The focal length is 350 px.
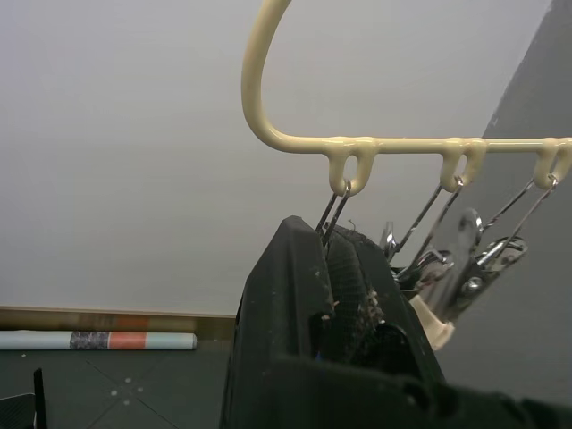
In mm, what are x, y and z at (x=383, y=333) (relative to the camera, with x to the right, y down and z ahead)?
(18, 22, 65)

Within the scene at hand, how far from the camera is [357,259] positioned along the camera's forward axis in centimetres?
8.0

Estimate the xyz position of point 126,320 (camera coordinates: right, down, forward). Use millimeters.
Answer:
(-435, 290, 954)

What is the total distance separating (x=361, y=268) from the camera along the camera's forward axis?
7.6 cm

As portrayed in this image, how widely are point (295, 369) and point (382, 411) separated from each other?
0.01 m

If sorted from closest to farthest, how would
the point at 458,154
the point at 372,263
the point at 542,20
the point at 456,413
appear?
the point at 456,413
the point at 372,263
the point at 458,154
the point at 542,20

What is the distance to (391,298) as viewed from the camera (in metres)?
0.07

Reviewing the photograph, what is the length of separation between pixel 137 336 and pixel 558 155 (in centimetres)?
105.1

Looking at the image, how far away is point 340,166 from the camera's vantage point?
100 mm

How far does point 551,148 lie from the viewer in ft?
0.43

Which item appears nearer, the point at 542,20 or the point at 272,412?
the point at 272,412

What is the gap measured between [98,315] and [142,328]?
0.393 ft

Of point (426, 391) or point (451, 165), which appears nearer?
point (426, 391)

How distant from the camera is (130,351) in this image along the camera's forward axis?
100.2 cm

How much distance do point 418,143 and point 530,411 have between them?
78mm

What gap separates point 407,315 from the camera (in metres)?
0.07

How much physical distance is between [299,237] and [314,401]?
37 millimetres

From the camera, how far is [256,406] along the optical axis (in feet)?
0.19

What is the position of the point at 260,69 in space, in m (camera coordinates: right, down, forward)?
(-0.006, -0.036, 0.086)

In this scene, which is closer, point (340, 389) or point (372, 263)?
point (340, 389)

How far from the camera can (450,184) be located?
130 millimetres

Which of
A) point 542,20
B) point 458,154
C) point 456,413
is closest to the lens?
point 456,413

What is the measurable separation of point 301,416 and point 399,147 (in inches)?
3.27
